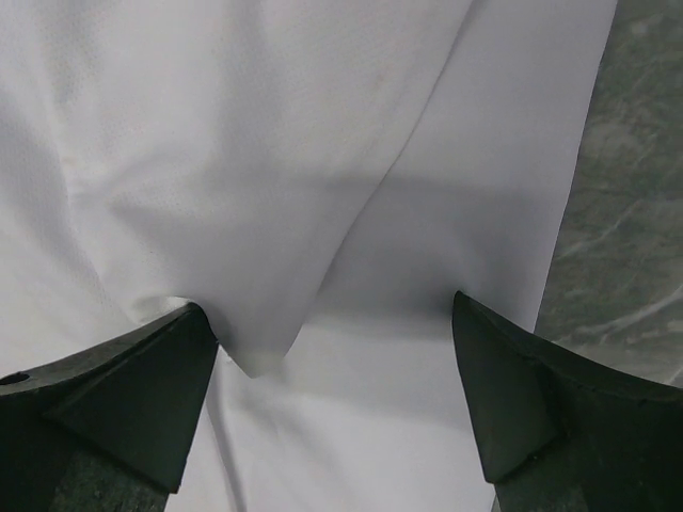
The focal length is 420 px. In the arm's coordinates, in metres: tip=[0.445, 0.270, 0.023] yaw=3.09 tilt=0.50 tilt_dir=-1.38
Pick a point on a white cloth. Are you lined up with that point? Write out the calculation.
White cloth: pixel (326, 165)
Spot straight below the gripper: (336, 299)
Error right in the image ≈ -0.003 m
Error up in the image ≈ 0.050 m
Image right, in the arm's axes = (cos(yaw), sin(yaw)) = (cos(3.09), sin(3.09)) = (-0.999, 0.052)
Image up, in the arm's axes = (-sin(yaw), cos(yaw)) = (-0.052, -0.999)
Move = error right × image right + error up × image up = -0.003 × (-0.999, 0.052) + 0.050 × (-0.052, -0.999) = (0.000, -0.050) m
New position = tip + move = (0.445, 0.270) + (0.000, -0.050) = (0.445, 0.220) m
Length of the move = √(0.000² + (-0.050)²) = 0.050 m
Lined up (within 0.02 m)? 0.050 ≥ 0.02, so no
